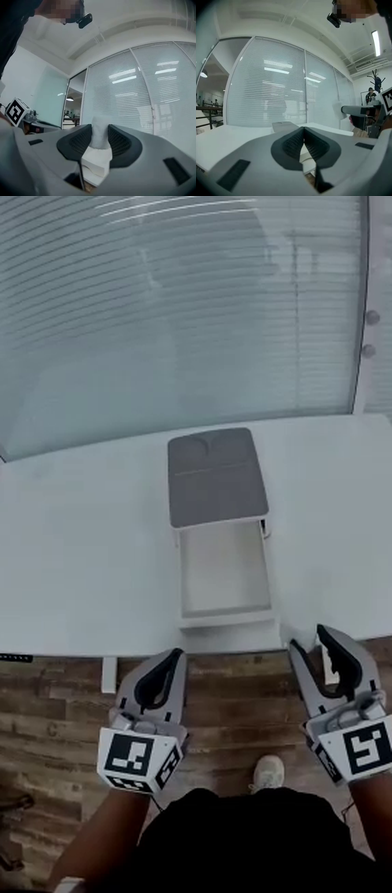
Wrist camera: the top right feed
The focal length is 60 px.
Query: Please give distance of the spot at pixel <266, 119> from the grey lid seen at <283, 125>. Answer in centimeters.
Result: Somewhere around 32 centimeters.
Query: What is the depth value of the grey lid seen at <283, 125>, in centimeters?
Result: 45 centimeters, roughly.
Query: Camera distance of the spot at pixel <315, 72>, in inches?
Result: It's 42 inches away.
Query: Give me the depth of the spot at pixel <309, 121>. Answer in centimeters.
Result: I'd estimate 84 centimeters.
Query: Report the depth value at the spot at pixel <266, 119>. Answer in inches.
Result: Close to 26 inches.
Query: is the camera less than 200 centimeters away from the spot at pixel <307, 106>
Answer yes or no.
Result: yes
